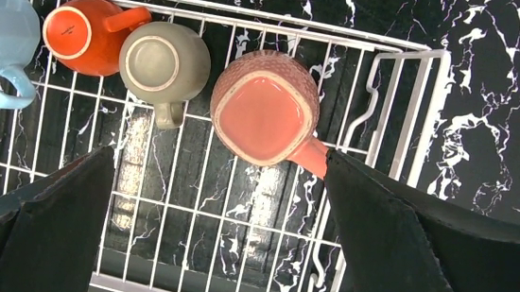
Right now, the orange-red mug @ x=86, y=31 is 17 centimetres from the gripper tips.
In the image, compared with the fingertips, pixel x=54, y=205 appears lower.
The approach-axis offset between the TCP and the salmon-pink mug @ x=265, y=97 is 6 centimetres.
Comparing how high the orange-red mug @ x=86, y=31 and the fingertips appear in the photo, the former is higher.
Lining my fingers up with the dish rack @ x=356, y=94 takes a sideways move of 13 centimetres right.
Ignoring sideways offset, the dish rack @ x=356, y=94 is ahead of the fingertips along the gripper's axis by 15 centimetres.
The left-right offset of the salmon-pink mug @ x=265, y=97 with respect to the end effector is 3 centimetres right.
